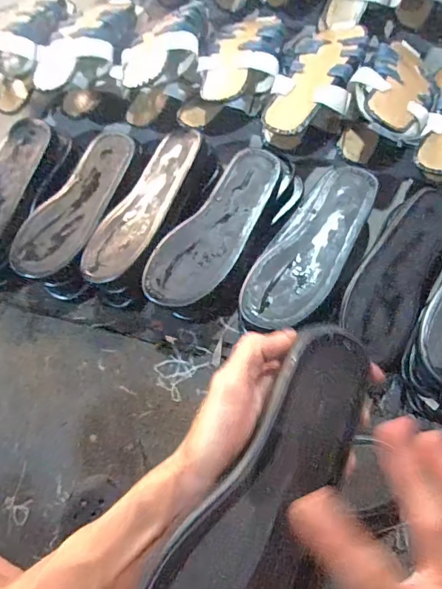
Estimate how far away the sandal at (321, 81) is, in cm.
60.7
